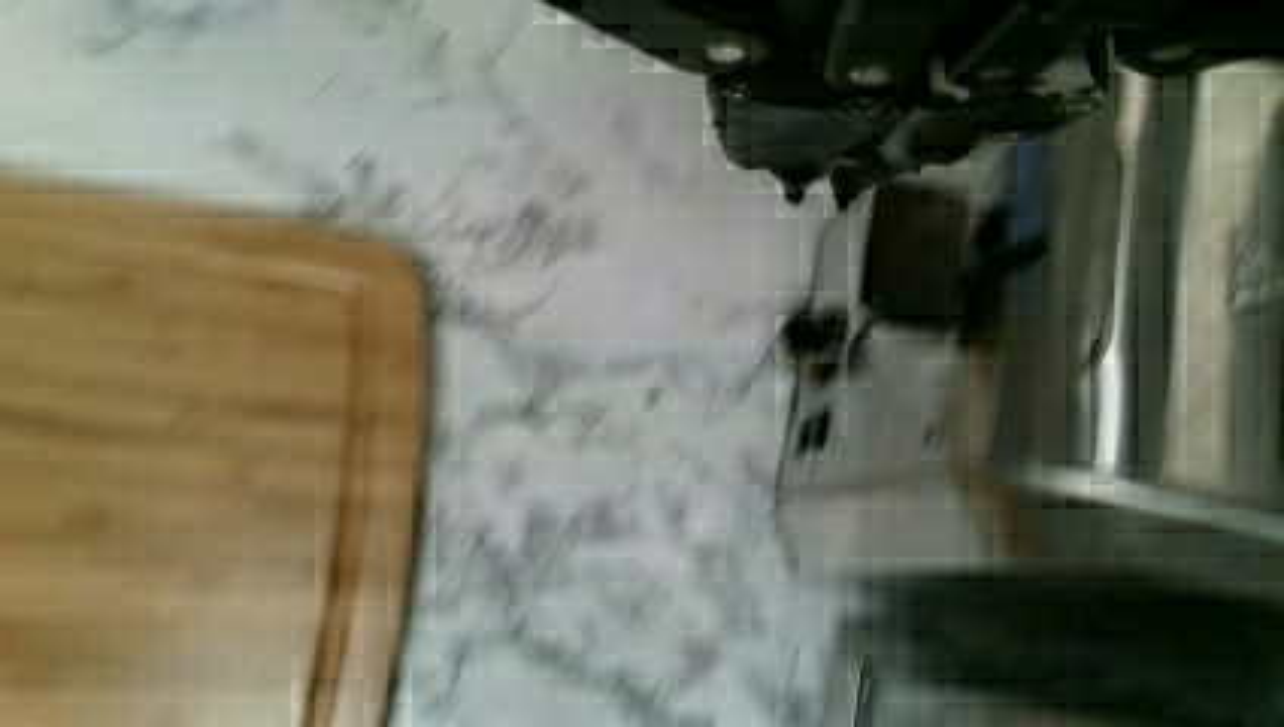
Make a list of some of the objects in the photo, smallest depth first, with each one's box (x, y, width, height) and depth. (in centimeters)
- metallic silver appliance: [993, 64, 291, 527]; 21.6 cm
- wooden cutting board: [0, 176, 427, 551]; 33.2 cm

